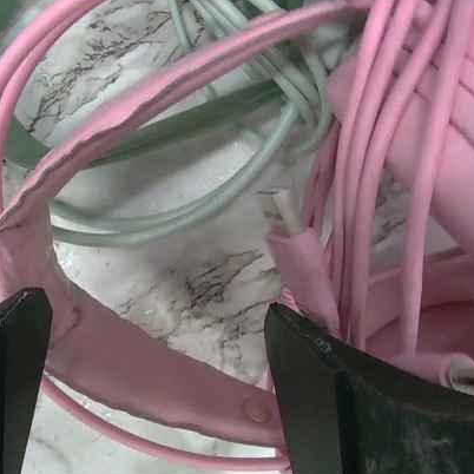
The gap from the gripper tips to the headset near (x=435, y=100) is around 3.9 in.
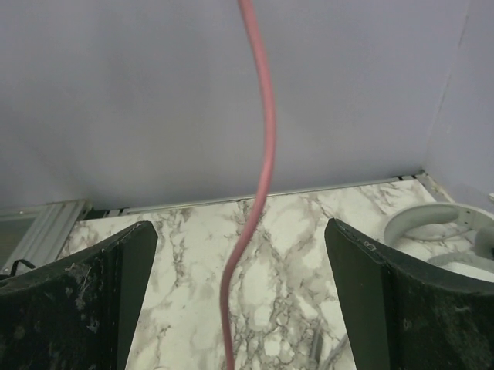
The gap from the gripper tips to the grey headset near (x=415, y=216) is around 17.2 in.
